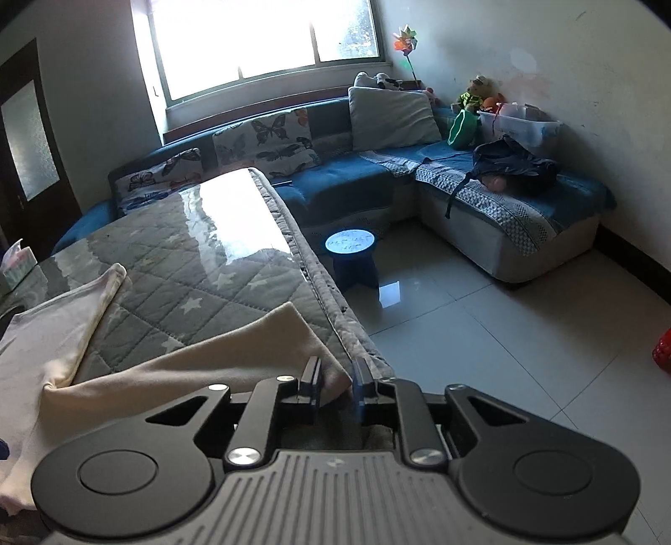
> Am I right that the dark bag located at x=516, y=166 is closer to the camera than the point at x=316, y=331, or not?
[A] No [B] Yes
[A] No
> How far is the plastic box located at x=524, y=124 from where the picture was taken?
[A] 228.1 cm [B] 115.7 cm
[B] 115.7 cm
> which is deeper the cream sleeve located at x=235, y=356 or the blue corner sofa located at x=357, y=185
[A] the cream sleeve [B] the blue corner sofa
[B] the blue corner sofa
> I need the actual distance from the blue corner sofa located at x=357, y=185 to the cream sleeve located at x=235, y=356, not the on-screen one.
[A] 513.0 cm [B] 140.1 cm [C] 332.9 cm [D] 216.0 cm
[B] 140.1 cm
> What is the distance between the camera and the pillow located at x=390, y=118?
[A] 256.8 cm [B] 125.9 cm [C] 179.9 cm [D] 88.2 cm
[C] 179.9 cm
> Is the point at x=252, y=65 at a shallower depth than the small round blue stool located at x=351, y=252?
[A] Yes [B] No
[B] No
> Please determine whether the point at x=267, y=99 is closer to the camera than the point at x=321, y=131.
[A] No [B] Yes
[A] No
